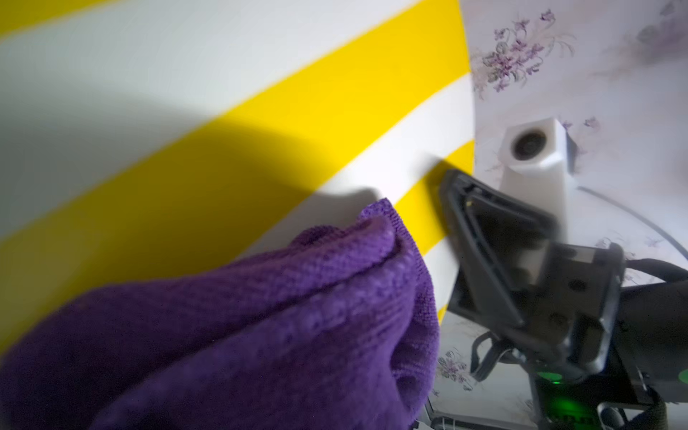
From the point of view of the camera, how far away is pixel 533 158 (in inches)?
6.60

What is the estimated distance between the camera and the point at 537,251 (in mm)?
133

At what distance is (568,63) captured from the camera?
1.547 ft

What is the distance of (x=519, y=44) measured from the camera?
0.51 meters

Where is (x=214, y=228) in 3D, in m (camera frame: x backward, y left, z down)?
(-0.063, 0.033, 0.004)

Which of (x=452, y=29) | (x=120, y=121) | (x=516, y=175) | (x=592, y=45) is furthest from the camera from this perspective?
(x=592, y=45)

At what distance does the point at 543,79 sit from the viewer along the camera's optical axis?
0.50 metres

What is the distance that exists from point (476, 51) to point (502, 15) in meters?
0.07

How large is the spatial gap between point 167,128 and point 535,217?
17.1cm

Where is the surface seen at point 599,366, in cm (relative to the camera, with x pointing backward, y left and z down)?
(-11.2, -12.1, 6.7)

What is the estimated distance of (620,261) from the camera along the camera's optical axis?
0.410 ft

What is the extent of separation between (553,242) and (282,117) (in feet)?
0.52

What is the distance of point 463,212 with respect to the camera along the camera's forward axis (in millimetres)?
115

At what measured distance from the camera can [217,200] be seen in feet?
0.20

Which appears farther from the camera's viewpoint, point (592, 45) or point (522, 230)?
point (592, 45)

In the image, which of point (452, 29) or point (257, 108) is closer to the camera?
point (257, 108)

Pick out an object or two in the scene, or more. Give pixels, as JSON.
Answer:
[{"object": "bunched purple cloth", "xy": [260, 316]}]

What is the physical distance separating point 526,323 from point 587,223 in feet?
1.84
